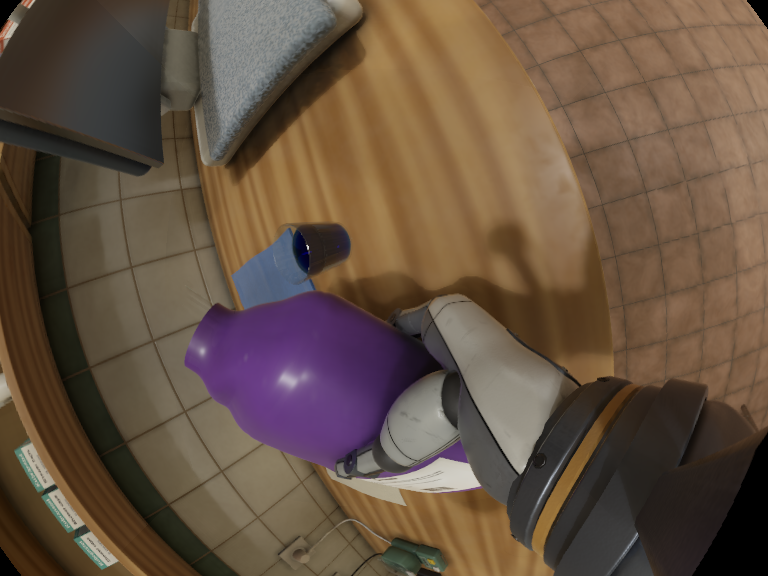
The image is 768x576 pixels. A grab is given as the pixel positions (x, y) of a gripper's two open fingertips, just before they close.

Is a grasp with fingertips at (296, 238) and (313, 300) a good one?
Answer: No

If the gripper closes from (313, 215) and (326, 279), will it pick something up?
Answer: Yes

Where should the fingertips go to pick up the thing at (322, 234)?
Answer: [[319, 212], [334, 278]]

